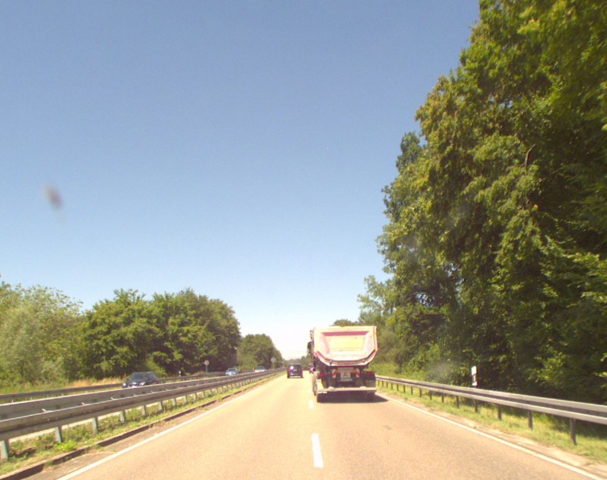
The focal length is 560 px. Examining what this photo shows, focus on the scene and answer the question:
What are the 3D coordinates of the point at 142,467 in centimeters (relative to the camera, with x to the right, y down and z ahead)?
(-253, 348, 810)

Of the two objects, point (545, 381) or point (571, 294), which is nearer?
point (571, 294)

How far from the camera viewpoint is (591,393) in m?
13.4

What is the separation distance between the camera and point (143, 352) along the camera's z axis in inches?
2286

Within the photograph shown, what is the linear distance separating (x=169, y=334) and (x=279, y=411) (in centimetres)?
5795

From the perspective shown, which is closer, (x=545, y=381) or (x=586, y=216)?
(x=586, y=216)

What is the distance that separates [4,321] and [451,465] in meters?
47.6

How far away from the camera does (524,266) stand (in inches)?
741

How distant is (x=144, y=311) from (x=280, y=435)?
51.1m

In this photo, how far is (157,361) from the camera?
71.8m

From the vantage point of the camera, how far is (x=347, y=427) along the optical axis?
43.3ft

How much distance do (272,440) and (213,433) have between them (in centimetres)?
205

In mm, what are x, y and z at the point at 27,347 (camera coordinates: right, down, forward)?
(-20168, 7643, 39119)

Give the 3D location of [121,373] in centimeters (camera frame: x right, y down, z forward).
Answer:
(-1866, 1336, 5462)

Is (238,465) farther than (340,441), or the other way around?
(340,441)

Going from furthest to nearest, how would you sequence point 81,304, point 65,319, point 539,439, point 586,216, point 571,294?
point 81,304 > point 65,319 > point 571,294 > point 586,216 > point 539,439

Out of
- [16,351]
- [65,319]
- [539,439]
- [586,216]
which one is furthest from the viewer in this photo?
[65,319]

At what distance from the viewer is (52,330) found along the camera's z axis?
49347 mm

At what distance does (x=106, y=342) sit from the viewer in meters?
53.3

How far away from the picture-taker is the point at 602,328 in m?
12.2

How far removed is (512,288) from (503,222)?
883 cm

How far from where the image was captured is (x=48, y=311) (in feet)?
164

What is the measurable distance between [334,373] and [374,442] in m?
11.2
